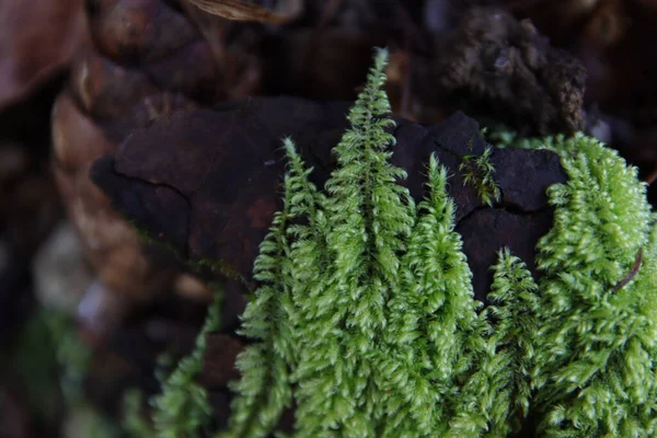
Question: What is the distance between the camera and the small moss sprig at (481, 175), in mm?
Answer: 93

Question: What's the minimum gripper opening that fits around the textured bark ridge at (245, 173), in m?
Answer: 0.026

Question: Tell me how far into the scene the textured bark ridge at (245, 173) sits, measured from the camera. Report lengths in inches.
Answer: 3.8

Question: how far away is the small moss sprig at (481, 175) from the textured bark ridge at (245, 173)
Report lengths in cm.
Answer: 3.2

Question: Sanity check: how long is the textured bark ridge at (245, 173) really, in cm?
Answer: 6.6

